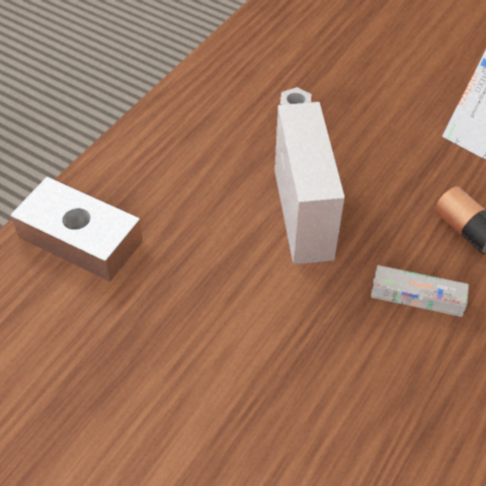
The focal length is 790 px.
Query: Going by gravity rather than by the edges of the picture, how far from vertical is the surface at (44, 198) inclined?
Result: 90°
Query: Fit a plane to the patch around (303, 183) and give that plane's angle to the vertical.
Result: 90°
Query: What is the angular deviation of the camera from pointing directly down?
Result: 38°
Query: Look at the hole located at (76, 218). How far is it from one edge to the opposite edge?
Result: 22 millimeters
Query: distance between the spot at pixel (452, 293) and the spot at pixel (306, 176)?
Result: 132 millimeters
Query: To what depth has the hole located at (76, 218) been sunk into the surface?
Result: 21 millimeters
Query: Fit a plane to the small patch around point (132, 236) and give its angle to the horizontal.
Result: 89°
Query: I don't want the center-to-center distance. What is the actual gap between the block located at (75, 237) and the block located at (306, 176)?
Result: 111 millimeters
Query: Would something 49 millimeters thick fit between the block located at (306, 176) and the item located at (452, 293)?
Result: nope
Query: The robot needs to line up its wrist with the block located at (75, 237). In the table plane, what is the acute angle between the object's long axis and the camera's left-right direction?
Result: 29°
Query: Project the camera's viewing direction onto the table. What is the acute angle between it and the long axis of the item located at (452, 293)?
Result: 76°
